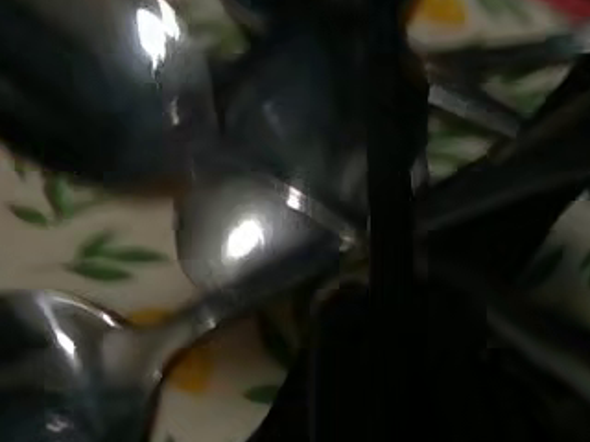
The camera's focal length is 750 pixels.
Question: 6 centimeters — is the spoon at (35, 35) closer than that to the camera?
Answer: no

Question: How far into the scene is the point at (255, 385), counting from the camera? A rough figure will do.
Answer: 12 centimeters

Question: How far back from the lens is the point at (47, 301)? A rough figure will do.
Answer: 12 centimeters

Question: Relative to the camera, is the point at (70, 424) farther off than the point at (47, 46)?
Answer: no

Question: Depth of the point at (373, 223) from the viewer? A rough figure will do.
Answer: 10 centimeters

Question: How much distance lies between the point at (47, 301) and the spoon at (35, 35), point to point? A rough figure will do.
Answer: 5 centimeters

